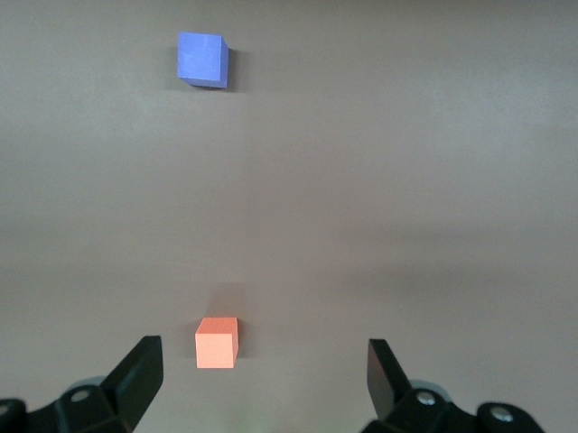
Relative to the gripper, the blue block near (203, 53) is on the left.
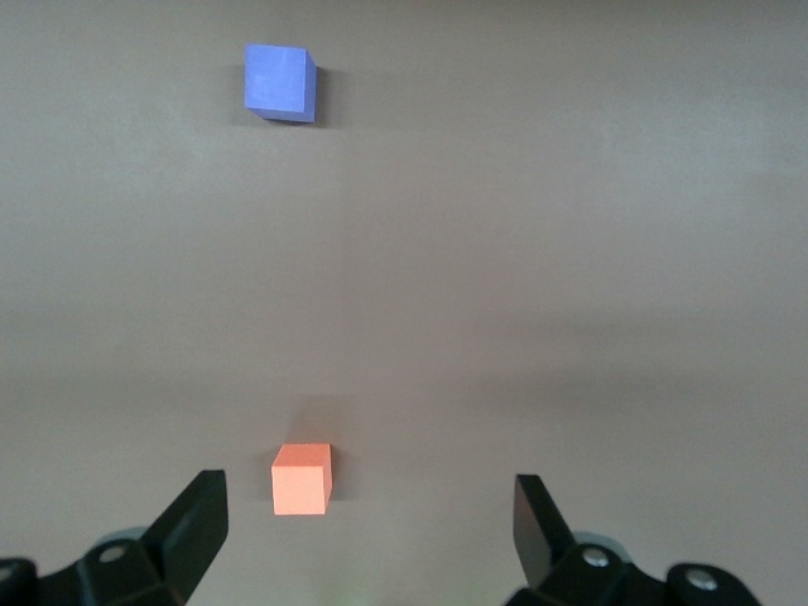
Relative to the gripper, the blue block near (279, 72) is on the left.
